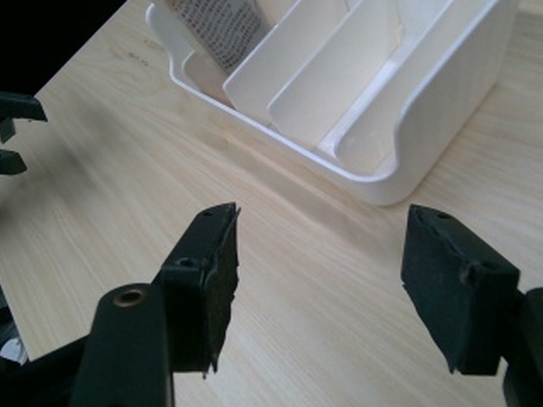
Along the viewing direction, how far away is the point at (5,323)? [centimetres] 126.1
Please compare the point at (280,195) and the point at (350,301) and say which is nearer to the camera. point at (350,301)
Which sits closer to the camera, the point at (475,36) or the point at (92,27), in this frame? point at (475,36)
